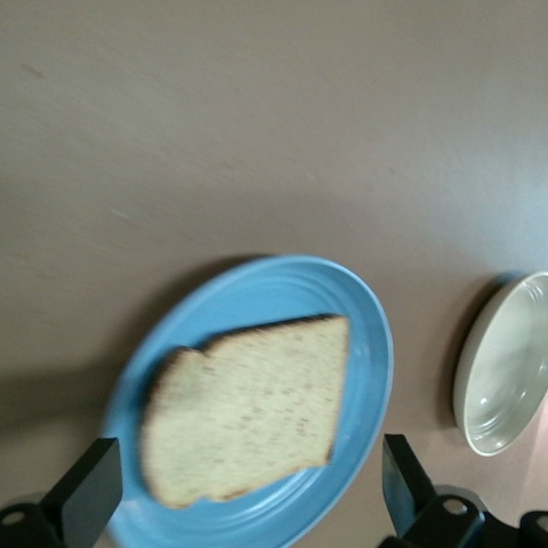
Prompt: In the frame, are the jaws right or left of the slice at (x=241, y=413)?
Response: right

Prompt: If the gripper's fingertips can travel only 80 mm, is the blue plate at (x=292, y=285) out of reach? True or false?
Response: true

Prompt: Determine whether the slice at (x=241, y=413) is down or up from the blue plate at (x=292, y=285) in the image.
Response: down

